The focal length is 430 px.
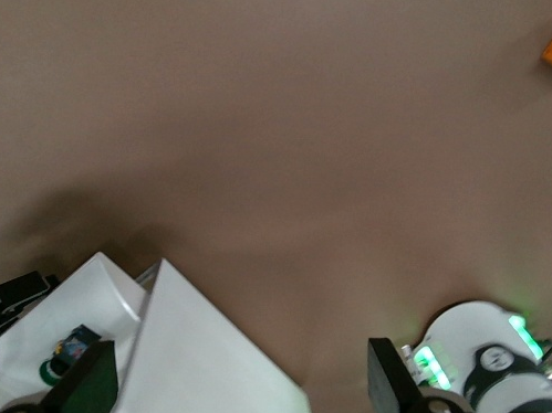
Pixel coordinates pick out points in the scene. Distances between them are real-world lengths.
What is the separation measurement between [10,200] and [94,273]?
0.637 feet

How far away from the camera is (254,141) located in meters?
0.569

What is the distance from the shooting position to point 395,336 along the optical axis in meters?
0.725

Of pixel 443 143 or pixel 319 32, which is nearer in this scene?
pixel 319 32

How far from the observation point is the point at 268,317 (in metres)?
0.686

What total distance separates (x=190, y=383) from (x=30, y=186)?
338mm

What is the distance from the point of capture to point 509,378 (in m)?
0.573

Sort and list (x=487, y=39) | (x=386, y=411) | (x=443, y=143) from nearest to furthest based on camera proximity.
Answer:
(x=386, y=411)
(x=487, y=39)
(x=443, y=143)

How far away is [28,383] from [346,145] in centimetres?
48.2

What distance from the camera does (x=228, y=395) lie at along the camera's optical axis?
52.7 cm

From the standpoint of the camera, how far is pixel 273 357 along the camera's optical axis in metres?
0.720

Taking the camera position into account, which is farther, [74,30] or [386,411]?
[74,30]

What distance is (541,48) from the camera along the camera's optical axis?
55.1cm

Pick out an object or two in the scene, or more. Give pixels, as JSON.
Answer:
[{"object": "button", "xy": [70, 351]}]

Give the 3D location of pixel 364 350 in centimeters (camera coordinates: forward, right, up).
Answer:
(73.3, 14.9, -24.3)

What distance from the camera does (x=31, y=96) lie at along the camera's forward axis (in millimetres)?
522

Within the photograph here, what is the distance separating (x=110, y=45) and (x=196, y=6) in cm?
11.5

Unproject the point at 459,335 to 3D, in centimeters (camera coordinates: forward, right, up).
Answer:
(66.4, 28.1, -19.7)
